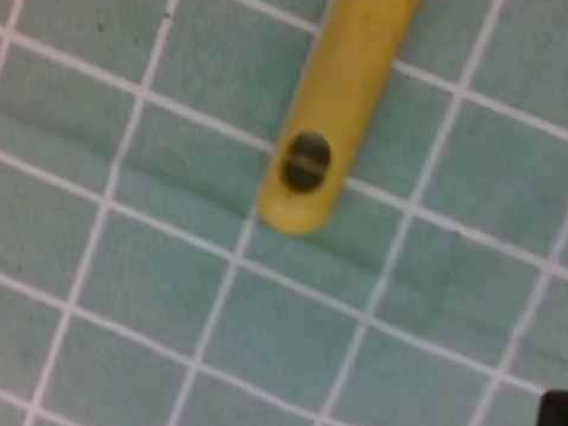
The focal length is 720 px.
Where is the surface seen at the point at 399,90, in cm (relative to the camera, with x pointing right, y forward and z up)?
(3.7, 23.2, 3.9)

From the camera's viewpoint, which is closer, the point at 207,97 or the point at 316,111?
the point at 316,111

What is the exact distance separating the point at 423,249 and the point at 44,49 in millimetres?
140

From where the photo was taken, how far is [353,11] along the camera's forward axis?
213mm

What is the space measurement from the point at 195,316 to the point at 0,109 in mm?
94

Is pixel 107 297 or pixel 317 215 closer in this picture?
pixel 317 215

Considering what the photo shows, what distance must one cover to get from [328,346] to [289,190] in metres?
0.057

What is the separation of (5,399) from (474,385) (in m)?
0.163

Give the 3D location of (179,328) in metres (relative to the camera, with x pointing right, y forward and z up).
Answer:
(-0.036, 0.248, -0.040)

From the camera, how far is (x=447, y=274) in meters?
0.237

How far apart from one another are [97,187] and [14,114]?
3.6 cm

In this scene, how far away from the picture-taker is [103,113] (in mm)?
243

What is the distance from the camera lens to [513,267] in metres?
0.235

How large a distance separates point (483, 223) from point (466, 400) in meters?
0.060

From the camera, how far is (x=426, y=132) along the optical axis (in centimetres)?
23.3

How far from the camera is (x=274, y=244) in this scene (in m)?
0.241

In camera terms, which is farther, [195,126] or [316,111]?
[195,126]

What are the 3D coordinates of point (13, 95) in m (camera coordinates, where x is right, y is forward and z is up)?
(-0.089, 0.245, 0.039)

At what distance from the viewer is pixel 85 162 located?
0.245 metres

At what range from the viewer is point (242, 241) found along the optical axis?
0.795 feet

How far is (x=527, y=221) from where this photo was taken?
0.765 feet
